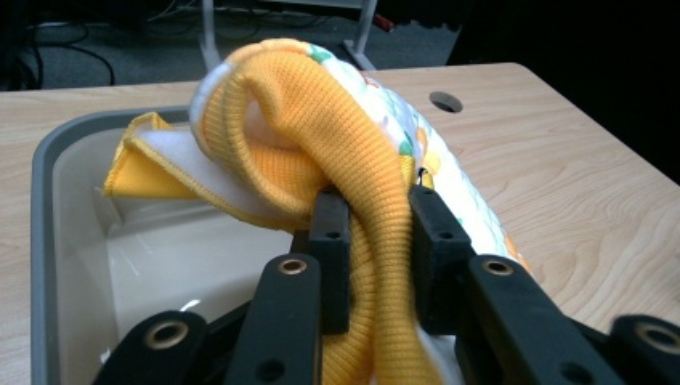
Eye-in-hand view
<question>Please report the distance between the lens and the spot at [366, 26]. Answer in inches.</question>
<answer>66.7 inches</answer>
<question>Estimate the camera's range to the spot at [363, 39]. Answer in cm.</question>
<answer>173.8 centimetres</answer>
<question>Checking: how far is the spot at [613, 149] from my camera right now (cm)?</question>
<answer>50.3 centimetres</answer>
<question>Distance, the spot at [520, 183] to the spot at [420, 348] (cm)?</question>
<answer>38.0 centimetres</answer>
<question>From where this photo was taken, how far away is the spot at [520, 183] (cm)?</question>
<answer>40.2 centimetres</answer>
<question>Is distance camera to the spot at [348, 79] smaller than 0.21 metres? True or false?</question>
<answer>true</answer>
